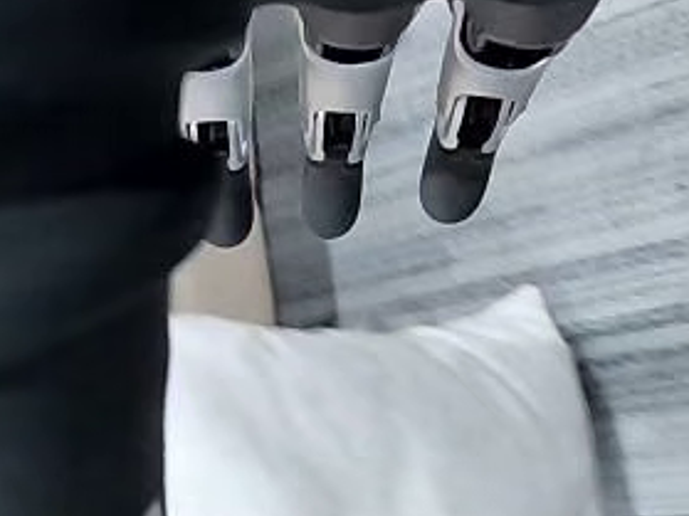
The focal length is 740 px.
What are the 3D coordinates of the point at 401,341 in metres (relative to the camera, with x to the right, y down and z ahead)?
(0.037, 0.055, 0.483)

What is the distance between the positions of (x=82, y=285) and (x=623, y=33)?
625mm

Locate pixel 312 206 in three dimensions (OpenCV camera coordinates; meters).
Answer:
(-0.008, -0.013, 0.193)

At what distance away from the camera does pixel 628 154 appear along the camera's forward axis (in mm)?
596

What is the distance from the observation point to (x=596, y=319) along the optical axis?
23.27 inches

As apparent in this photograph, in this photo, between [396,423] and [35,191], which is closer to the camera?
[35,191]

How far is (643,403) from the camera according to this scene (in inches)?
22.45

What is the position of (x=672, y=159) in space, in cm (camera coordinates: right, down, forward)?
(24.3, -7.2, 58.2)

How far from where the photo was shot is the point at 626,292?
584mm

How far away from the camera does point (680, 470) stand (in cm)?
55.4

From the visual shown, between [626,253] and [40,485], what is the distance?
22.97 inches

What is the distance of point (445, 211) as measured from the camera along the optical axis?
0.180 m

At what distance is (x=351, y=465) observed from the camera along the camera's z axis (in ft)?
1.232

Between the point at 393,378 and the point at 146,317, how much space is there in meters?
0.383

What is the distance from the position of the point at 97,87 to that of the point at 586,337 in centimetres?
58.3

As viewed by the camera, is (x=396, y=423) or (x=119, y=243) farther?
(x=396, y=423)

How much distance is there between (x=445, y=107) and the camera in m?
0.152

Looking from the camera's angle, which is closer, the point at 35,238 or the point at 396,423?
the point at 35,238

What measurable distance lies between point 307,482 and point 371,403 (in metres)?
0.068

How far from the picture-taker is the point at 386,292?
2.203 ft

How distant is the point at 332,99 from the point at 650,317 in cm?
48.4
